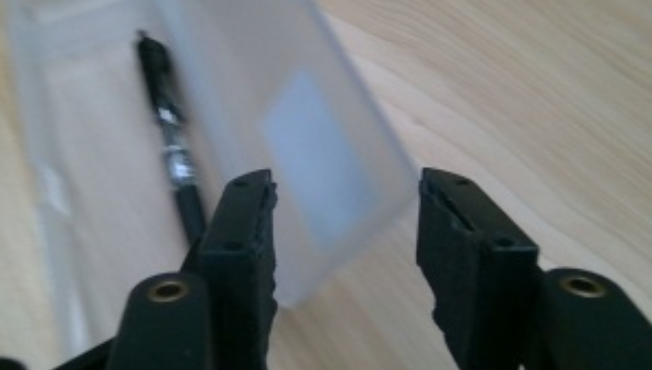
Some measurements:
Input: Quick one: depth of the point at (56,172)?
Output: 20.5 cm
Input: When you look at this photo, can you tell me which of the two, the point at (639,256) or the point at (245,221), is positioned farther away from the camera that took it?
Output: the point at (639,256)
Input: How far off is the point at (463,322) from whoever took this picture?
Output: 8.1 cm
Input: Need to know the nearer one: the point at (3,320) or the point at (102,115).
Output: the point at (3,320)
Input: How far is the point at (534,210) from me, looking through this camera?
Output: 20.2 cm
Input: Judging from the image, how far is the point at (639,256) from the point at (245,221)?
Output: 18.0 cm
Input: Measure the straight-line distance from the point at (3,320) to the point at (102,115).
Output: 9.5 cm
